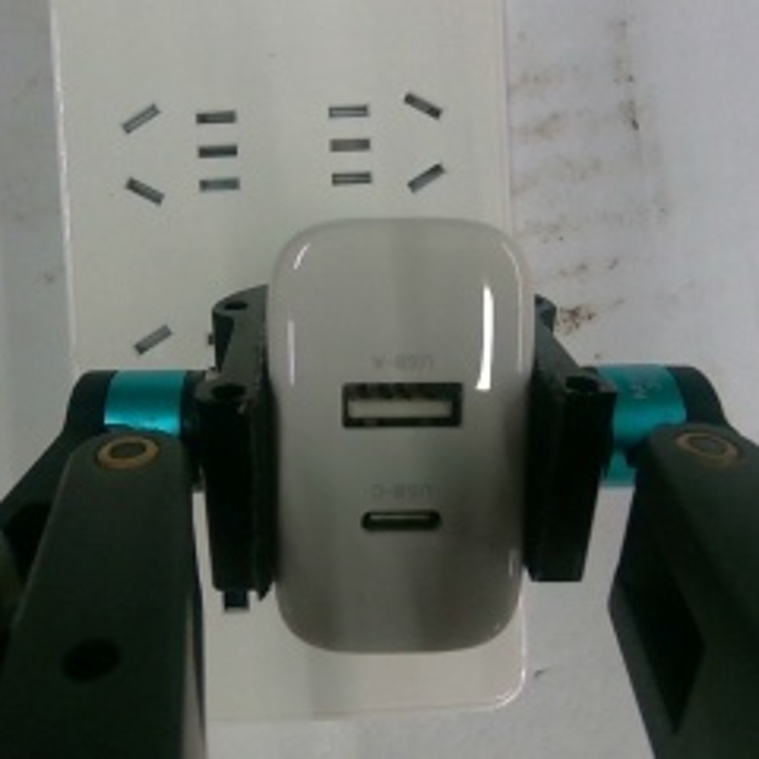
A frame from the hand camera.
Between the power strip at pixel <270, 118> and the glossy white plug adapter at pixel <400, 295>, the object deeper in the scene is the power strip.
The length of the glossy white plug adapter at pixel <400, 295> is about 2.4 inches.
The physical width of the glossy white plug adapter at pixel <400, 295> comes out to 1.3 inches.
